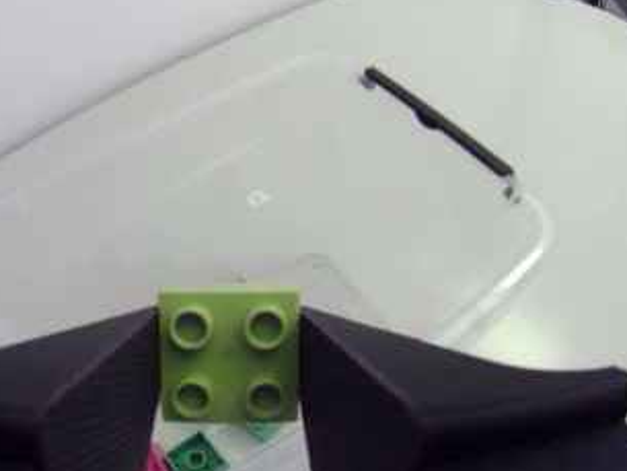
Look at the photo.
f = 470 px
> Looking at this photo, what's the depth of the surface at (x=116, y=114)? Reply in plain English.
522mm from the camera.
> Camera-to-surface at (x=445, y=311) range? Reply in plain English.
Around 371mm.
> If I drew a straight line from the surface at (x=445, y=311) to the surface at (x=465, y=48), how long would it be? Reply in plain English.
Roughly 416mm.
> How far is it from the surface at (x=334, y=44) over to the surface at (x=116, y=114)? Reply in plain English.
Looks like 309mm.
